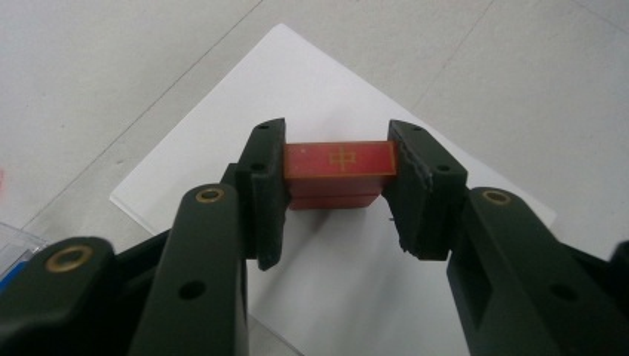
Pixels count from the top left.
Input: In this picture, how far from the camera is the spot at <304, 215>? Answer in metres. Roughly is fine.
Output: 0.13 m
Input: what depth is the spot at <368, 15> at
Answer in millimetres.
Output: 160 mm
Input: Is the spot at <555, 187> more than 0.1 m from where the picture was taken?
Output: yes
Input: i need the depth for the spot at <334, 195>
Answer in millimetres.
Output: 108 mm
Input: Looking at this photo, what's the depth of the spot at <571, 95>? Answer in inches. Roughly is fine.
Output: 6 in
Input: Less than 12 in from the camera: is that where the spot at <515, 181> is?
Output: yes
